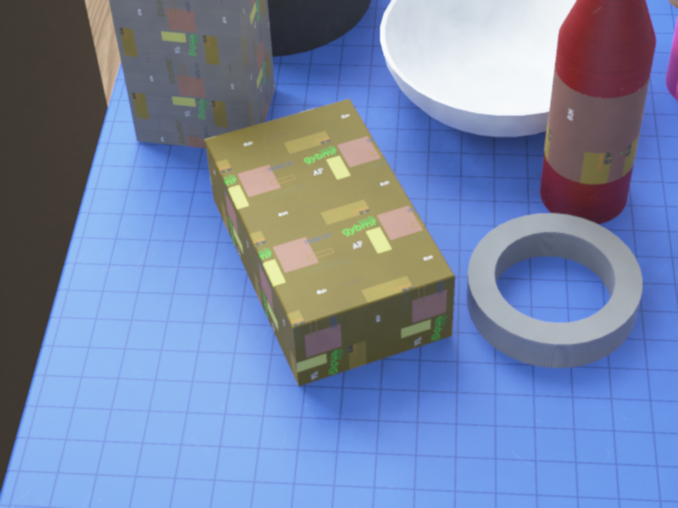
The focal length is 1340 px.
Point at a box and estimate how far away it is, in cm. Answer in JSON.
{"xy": [330, 241], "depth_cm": 82.5}
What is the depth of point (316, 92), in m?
1.01
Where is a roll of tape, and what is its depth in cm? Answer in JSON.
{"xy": [550, 336], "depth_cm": 81.6}
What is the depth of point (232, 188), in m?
0.86
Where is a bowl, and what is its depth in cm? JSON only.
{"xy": [476, 60], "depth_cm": 101.9}
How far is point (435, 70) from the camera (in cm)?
100.9
